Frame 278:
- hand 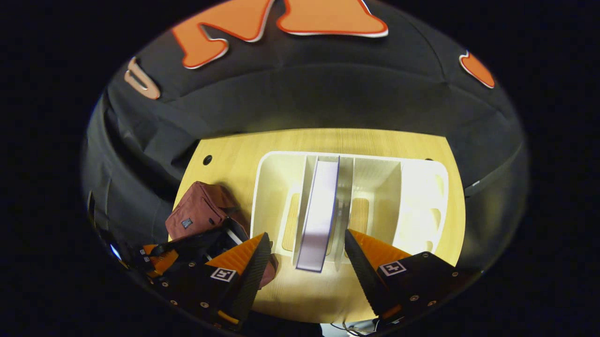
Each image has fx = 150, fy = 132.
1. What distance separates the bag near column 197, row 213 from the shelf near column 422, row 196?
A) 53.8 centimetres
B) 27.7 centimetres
A
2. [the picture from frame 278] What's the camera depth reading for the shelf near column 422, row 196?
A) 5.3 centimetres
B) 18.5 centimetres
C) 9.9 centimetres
B
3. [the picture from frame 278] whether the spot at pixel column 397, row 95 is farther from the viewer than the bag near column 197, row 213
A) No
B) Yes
A
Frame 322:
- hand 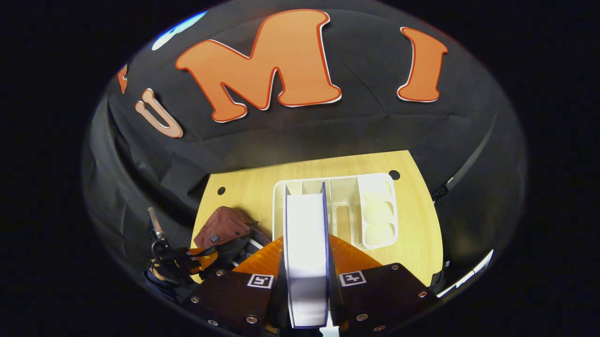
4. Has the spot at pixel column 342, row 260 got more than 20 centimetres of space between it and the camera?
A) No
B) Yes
A
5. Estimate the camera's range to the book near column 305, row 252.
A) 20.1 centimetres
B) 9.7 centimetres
B
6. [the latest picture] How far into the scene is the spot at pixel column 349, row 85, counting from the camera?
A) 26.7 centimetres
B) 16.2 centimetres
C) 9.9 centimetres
A
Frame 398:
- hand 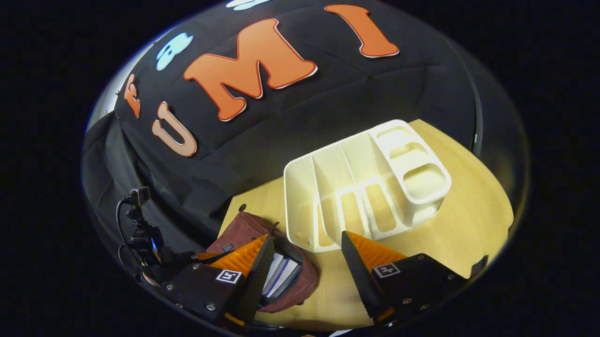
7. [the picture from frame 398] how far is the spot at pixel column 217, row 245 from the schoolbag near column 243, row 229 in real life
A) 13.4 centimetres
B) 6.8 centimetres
A
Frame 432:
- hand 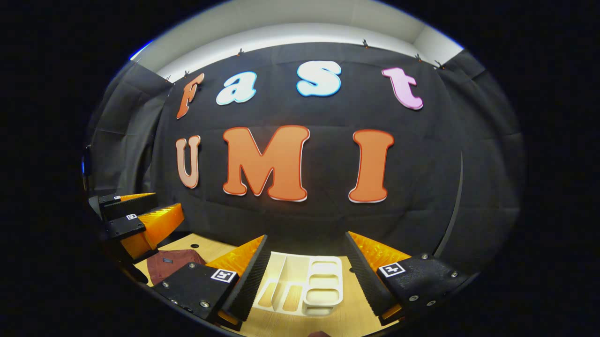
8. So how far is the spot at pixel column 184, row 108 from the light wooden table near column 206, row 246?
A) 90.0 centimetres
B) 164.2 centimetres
A
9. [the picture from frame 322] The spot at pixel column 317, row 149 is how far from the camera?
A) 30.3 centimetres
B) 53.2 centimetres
B
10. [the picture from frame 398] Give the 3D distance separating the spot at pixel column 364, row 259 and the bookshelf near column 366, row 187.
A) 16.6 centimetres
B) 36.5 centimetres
B
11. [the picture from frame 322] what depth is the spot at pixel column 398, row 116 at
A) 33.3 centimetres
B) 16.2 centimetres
A
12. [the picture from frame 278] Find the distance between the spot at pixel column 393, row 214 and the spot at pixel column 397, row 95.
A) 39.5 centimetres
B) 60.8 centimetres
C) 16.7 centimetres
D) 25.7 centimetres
D
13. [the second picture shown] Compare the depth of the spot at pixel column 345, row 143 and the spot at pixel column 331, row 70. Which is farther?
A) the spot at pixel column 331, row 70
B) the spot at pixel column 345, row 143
B
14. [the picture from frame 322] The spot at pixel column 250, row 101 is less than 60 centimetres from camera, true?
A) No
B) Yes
B
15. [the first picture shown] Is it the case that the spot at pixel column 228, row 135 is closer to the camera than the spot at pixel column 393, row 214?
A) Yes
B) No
B
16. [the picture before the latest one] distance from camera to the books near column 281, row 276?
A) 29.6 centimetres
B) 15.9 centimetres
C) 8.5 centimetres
A
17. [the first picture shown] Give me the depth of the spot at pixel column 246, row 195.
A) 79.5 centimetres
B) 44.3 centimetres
B
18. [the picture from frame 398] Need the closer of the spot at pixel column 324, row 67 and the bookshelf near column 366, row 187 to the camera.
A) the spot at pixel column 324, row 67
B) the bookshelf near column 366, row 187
A
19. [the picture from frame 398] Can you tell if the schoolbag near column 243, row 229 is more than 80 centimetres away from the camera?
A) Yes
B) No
B
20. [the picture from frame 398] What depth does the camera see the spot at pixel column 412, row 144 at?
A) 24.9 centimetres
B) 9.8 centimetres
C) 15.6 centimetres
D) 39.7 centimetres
A
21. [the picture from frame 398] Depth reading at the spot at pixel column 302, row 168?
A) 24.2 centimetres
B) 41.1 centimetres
B
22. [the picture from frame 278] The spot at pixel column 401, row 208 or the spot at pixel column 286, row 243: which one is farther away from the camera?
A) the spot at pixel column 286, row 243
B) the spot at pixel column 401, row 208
A
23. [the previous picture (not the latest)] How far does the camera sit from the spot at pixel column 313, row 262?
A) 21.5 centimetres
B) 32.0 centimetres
B
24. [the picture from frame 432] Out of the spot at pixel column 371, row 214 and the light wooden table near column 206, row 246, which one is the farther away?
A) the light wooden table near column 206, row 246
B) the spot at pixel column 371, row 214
A
